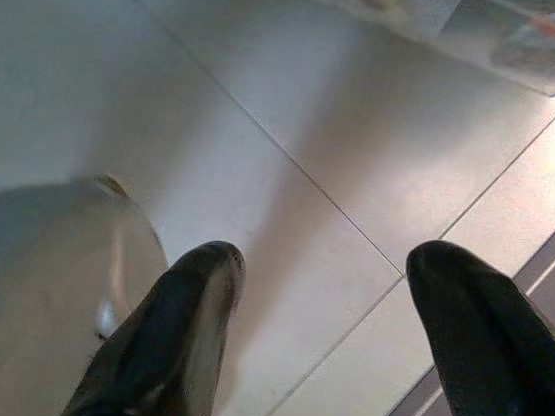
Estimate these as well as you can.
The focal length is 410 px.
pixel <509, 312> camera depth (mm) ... 65
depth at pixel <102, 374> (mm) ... 61
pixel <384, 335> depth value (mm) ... 529
